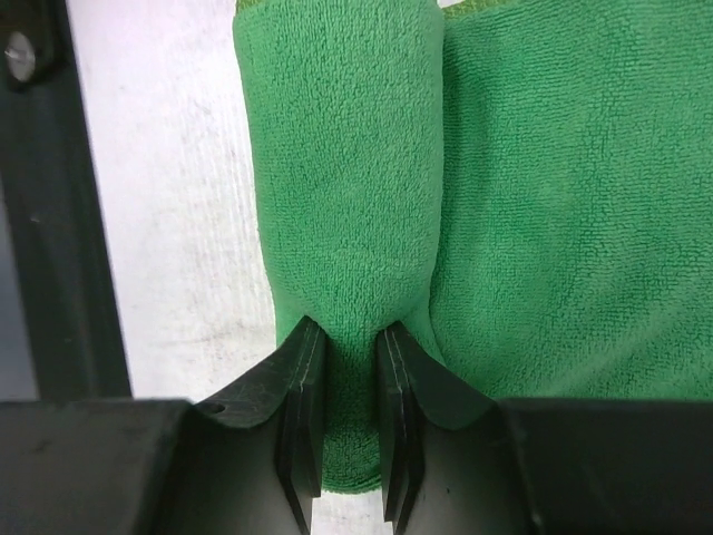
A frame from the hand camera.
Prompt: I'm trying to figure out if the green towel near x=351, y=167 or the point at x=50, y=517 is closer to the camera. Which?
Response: point at x=50, y=517

